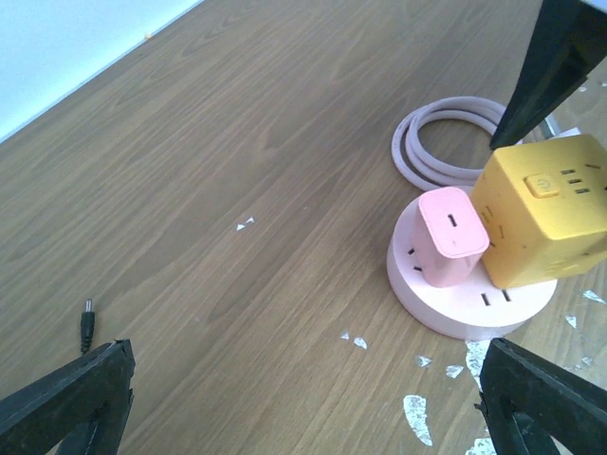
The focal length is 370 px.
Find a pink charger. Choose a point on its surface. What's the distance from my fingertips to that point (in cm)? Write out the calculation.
Where the fingertips would meet: pixel (305, 364), depth ~ 9.5 cm
Pink charger: pixel (450, 239), depth ~ 19.1 cm
Forward = object depth - fingertip depth = 19.1 - 9.5 = 9.6 cm
Right of the fingertips ~ 7.5 cm
Down from the fingertips ~ -3.0 cm
Straight-line distance = sqrt(forward**2 + right**2 + down**2) = sqrt(9.6**2 + 7.5**2 + (-3.0)**2) = 12.5 cm
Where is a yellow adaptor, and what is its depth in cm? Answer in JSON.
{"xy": [538, 198], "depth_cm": 17.9}
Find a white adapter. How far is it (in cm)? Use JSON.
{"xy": [470, 310], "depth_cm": 21.5}
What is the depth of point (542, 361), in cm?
7.5
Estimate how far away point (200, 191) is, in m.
0.309
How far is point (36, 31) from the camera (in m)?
0.349
